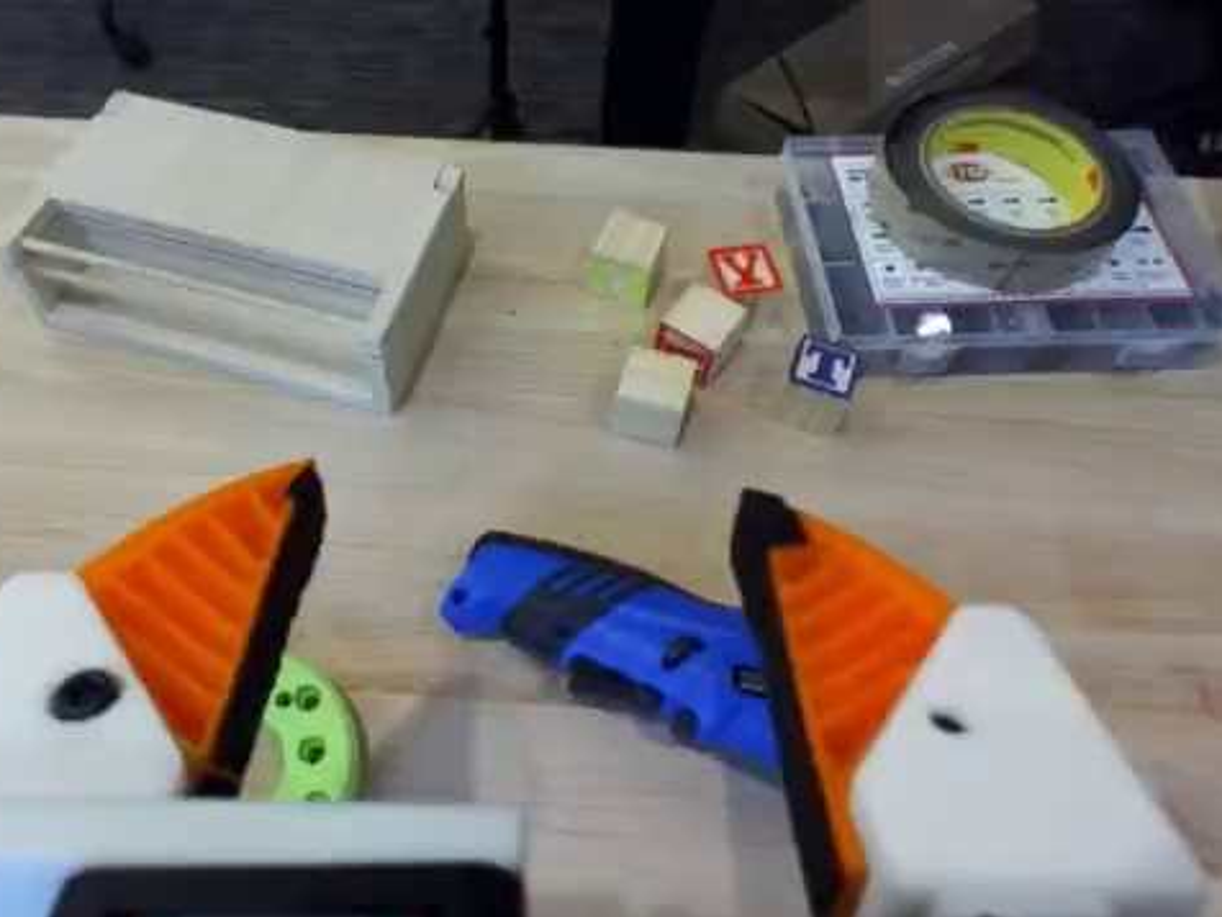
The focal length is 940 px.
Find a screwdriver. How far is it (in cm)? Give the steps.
Position in the image: (612, 643)
Endpoints: (602, 705), (659, 578)
Span in pixels = √((659 − 602)² + (705 − 578)²) = 139 px
Physical span ≈ 5.1 cm
Distance = focal length × physical span / span in pixels = 940 × 5.1 / 139 = 34.5 cm
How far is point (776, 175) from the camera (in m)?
0.515
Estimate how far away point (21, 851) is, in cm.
9.4
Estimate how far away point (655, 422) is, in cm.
41.0
